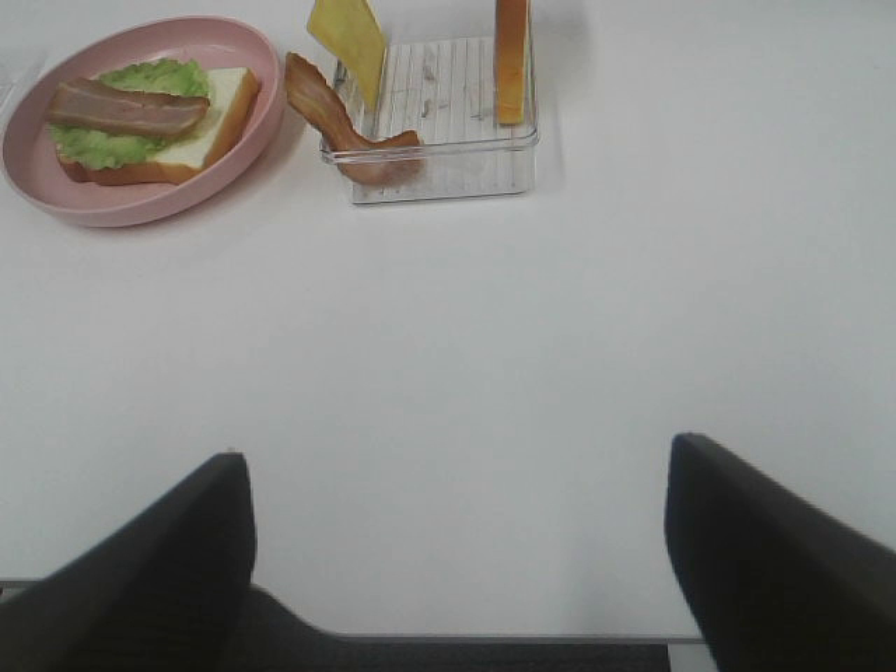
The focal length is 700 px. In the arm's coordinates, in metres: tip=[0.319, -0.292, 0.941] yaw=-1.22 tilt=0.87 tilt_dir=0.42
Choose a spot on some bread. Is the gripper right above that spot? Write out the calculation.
Bread: pixel (213, 139)
Spot straight below the gripper: (472, 615)
Offset right in the picture ≈ -0.172 m
Offset up in the picture ≈ 0.302 m
Picture right, in the arm's axes = (cos(yaw), sin(yaw)) = (cos(-1.22), sin(-1.22)) = (0.344, -0.939)
Picture up, in the arm's axes = (-sin(yaw), cos(yaw)) = (0.939, 0.344)
Move = offset right · picture right + offset up · picture up = -0.172 · (0.344, -0.939) + 0.302 · (0.939, 0.344) = (0.224, 0.265) m
New position = tip + move = (0.319, -0.292) + (0.224, 0.265) = (0.543, -0.027) m
Length of the move = √(0.224² + 0.265²) = 0.347 m
Lined up (within 0.02 m)? 0.347 ≥ 0.02, so no
